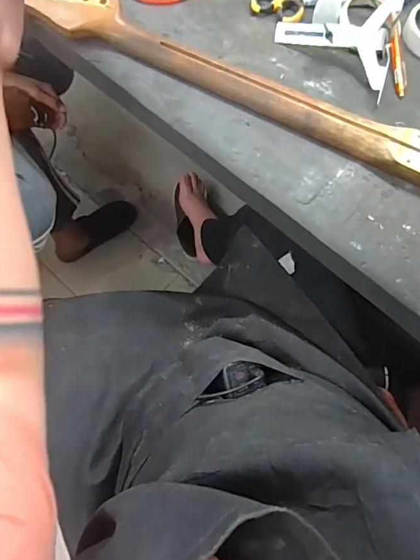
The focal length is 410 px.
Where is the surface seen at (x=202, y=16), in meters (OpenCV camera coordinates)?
(-0.011, -0.378, 0.571)

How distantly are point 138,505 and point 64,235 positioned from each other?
100.6 centimetres

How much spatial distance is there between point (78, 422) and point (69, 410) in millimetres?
25

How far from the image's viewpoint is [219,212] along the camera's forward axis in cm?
108.8

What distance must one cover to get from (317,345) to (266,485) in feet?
0.916

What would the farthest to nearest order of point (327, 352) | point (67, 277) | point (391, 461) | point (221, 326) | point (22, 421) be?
point (67, 277)
point (221, 326)
point (327, 352)
point (22, 421)
point (391, 461)

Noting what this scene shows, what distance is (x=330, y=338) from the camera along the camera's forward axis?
53.7cm

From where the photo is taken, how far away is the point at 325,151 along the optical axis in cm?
49.0

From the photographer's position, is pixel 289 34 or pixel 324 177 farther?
pixel 289 34

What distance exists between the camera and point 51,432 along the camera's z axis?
53.3cm

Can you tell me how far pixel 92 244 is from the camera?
4.006 ft

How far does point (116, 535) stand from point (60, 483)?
283 mm

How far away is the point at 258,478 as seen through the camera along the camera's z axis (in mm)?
285

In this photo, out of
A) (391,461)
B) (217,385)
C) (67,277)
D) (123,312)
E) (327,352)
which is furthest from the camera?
(67,277)

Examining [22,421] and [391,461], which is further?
[22,421]

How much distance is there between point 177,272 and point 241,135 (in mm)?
779

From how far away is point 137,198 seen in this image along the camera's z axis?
51.57 inches

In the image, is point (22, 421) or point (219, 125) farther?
point (219, 125)

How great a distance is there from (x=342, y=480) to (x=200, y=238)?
35.57 inches

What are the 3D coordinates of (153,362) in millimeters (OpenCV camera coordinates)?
(-80, 118, 592)

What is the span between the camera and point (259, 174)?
479mm

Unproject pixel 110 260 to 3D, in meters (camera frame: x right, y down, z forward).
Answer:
(-0.300, -0.060, 1.243)

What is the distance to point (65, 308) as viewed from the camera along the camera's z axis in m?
0.674
